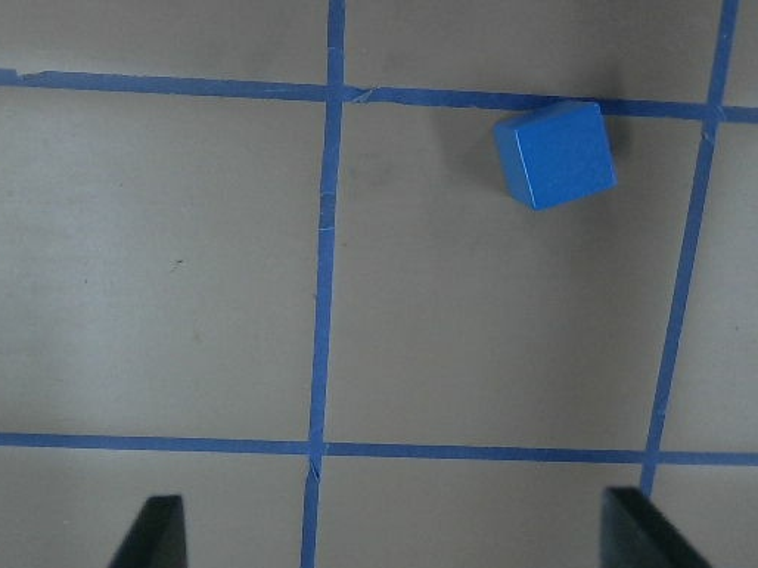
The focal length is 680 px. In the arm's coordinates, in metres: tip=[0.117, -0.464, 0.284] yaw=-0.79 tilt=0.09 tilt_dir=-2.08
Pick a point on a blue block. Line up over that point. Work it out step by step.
Blue block: pixel (556, 157)
Where the gripper would land: (346, 270)
Gap right in the image ≈ 0.117 m
Gap up in the image ≈ 0.073 m
Image right, in the arm's axes = (cos(yaw), sin(yaw)) = (cos(-0.79), sin(-0.79)) = (0.704, -0.710)
Image up, in the arm's axes = (-sin(yaw), cos(yaw)) = (0.710, 0.704)
Move = gap right × image right + gap up × image up = 0.117 × (0.704, -0.710) + 0.073 × (0.710, 0.704) = (0.134, -0.032) m
Target = tip + move = (0.117, -0.464) + (0.134, -0.032) = (0.251, -0.496) m
Distance to move = √(0.134² + (-0.032)²) = 0.138 m
Lined up to begin with (within 0.02 m)? 0.138 ≥ 0.02, so no
